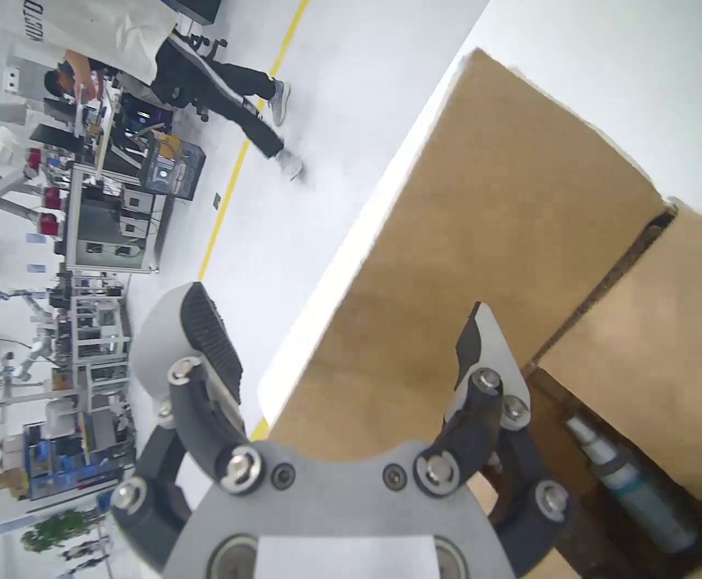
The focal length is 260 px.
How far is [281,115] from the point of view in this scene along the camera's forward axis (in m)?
1.559

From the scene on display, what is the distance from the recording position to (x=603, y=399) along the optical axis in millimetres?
145

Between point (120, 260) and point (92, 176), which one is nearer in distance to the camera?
point (92, 176)

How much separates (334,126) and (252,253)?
0.923 metres

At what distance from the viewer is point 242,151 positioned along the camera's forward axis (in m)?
1.850

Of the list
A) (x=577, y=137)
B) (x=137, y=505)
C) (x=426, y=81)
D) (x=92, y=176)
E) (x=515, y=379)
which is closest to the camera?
(x=137, y=505)

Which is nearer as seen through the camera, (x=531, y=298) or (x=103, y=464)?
(x=531, y=298)

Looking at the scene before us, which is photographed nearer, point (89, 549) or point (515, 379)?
point (515, 379)

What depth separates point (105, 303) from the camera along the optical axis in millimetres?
3929

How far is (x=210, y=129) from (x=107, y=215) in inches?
60.39

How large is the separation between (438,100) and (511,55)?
9.4 cm

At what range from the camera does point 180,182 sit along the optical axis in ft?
7.392

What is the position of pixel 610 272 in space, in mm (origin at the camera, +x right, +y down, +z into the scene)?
(147, -11, 135)

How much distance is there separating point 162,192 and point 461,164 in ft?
9.122

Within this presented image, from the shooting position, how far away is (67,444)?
3637mm

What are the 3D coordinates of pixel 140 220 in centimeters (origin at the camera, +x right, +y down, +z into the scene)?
(-208.5, -74.2, 262.6)

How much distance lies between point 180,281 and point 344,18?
2493mm

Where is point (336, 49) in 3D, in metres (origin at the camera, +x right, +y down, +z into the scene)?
(-0.027, -1.242, 1.277)

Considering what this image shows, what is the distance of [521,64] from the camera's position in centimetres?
28.1

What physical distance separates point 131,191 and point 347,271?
2997 mm

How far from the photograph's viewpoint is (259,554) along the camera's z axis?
0.046m

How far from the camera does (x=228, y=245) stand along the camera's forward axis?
1.952m

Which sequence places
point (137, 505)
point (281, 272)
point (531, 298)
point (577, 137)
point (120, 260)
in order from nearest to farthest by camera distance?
point (137, 505), point (577, 137), point (531, 298), point (281, 272), point (120, 260)
